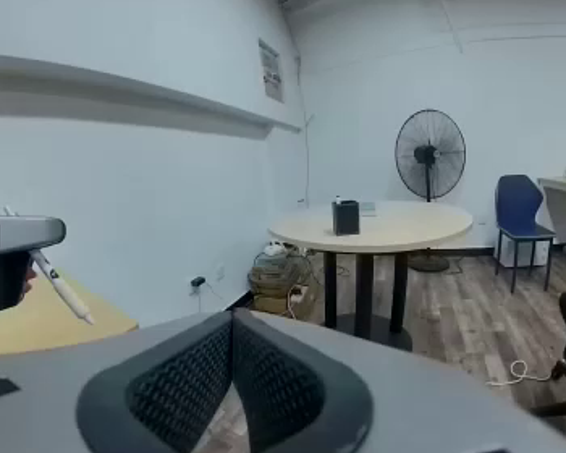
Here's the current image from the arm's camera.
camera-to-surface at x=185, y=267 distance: 1.31 meters
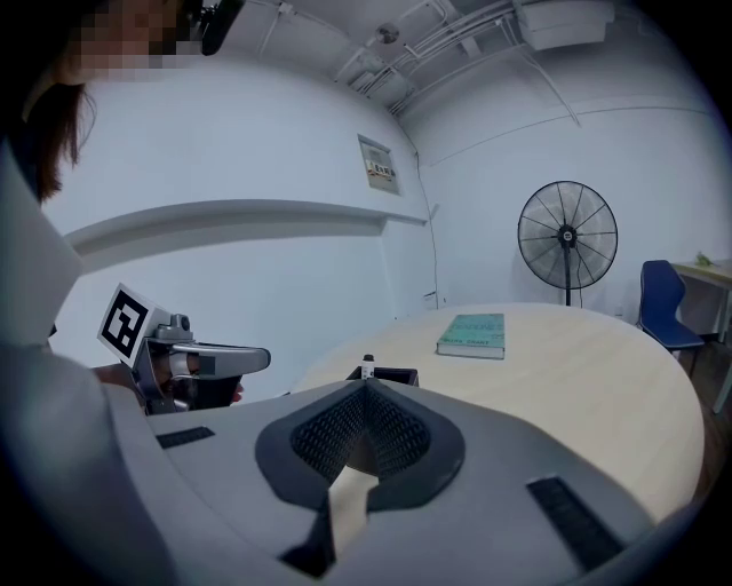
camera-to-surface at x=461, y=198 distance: 1.50 meters
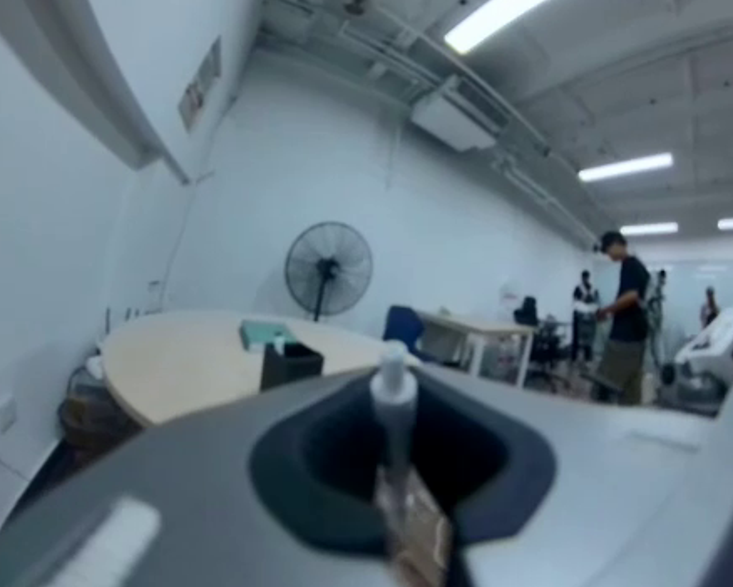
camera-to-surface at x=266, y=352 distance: 0.49 meters
